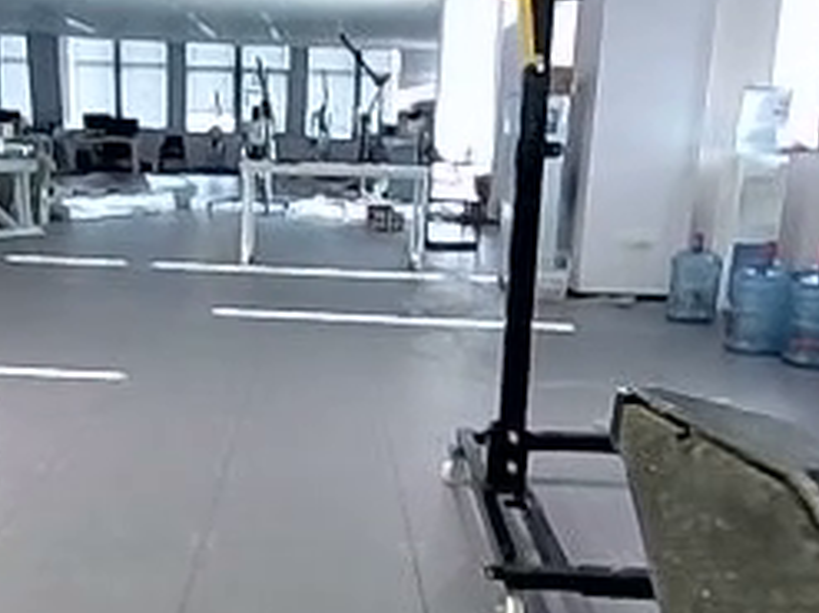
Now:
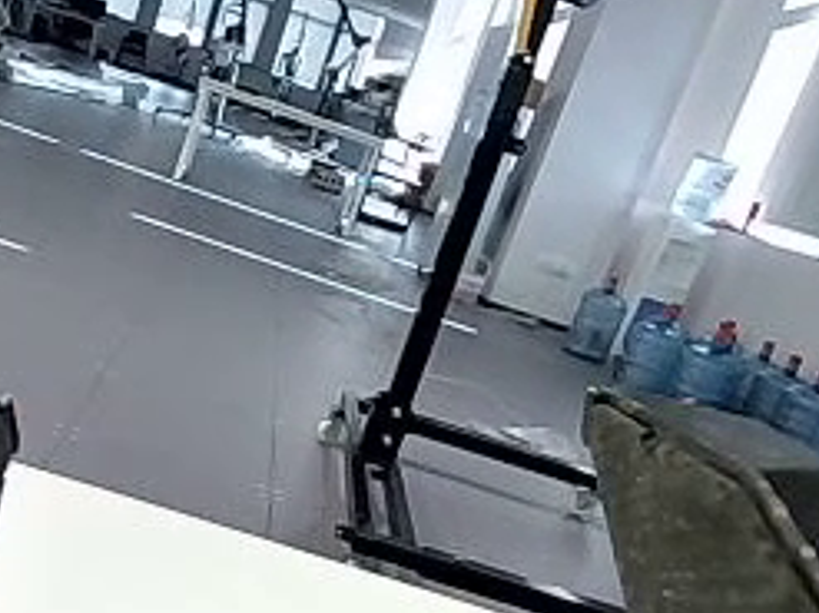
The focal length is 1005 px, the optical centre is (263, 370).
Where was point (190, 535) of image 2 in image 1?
out of view
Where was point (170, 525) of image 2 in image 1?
out of view
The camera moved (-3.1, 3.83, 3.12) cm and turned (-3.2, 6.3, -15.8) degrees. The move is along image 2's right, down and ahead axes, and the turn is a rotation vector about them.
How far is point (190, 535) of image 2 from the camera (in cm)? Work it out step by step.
In image 1: out of view, so can't triangulate
Estimated depth ≈ 38.4 cm
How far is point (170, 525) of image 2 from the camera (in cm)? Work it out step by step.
In image 1: out of view, so can't triangulate
Estimated depth ≈ 38.4 cm
